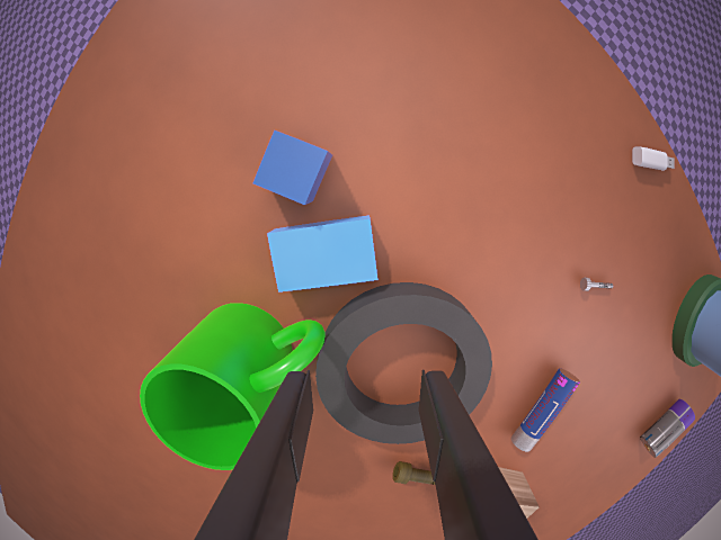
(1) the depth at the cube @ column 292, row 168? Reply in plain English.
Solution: It's roughly 16.7 cm from the lens.
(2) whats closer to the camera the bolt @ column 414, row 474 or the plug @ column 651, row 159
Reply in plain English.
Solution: The plug, I think.
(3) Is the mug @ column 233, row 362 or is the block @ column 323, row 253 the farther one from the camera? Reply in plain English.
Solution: My answer is the block.
